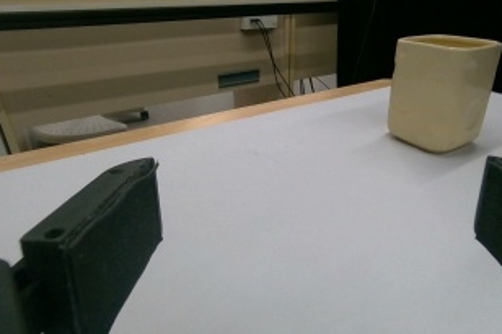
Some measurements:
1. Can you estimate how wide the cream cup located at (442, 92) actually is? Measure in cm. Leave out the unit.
9.5
